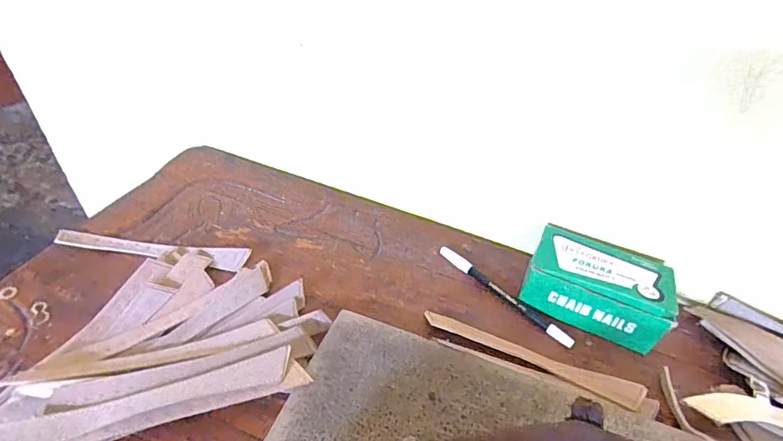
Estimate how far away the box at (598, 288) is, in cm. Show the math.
Endpoints: (528, 262), (677, 324)
Physical size ≈ 14.9 cm
Apparent size = sqrt((677 - 528)^2 + (324 - 262)^2) = 161 px
Focal length ≈ 460 px
Depth = focal length * physical size / apparent size = 460 * 14.9 / 161 = 42.6 cm
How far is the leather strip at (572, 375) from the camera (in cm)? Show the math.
Endpoints: (427, 323), (645, 400)
Physical size ≈ 19.2 cm
Apparent size = sqrt((645 - 427)^2 + (400 - 323)^2) = 231 px
Depth = focal length * physical size / apparent size = 460 * 19.2 / 231 = 38.2 cm
